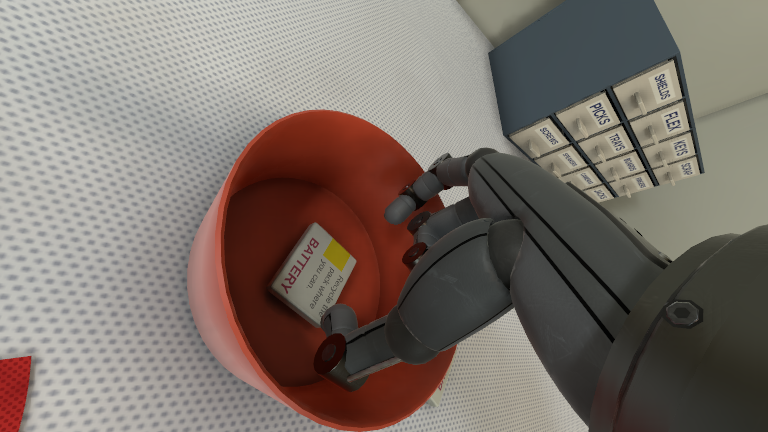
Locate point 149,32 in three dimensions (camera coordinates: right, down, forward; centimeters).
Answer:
(-11.5, -9.0, 15.8)

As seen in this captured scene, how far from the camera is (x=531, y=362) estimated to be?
33.9 cm

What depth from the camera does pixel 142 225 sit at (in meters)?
0.13

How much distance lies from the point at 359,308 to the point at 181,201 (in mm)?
111

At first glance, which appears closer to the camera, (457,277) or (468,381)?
(457,277)

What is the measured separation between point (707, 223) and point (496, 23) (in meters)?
0.65

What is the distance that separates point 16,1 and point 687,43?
87.2 centimetres

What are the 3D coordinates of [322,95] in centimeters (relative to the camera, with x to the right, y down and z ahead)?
(-4.4, -8.7, 23.1)

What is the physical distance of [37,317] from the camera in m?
0.10

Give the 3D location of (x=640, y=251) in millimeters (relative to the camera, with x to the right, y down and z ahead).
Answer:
(50, 7, 63)

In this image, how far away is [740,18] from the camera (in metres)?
0.55

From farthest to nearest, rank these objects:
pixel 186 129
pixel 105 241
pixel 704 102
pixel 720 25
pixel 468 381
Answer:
pixel 704 102, pixel 720 25, pixel 468 381, pixel 186 129, pixel 105 241

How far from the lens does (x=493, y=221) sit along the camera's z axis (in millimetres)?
88

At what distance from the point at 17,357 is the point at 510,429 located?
31.6cm

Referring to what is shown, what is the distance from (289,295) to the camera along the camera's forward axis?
15.8 centimetres

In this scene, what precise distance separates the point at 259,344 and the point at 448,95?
34.1 centimetres

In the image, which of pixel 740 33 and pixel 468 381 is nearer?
pixel 468 381

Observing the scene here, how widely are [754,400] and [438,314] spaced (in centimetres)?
5.7

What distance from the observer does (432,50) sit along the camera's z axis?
1.286ft

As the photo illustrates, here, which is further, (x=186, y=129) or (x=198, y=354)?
(x=186, y=129)

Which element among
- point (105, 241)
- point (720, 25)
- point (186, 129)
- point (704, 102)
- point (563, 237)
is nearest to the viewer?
point (563, 237)

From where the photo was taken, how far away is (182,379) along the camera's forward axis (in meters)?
0.13

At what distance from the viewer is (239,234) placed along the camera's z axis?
0.517 ft
